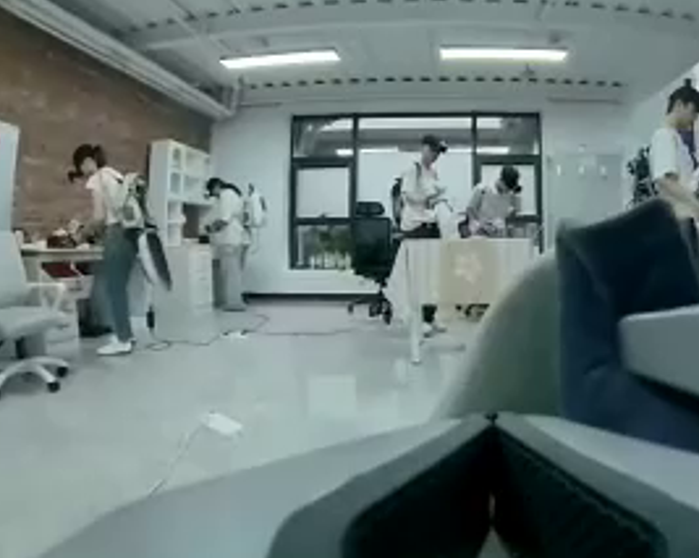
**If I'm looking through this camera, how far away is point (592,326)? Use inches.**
5.9 in.

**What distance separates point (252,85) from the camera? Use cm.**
504.7 cm.

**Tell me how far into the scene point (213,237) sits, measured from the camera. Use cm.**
479.7 cm.

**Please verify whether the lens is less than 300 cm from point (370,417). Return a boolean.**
True

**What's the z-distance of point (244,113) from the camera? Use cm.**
519.7 cm.

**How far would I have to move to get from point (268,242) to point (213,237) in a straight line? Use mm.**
757 mm.

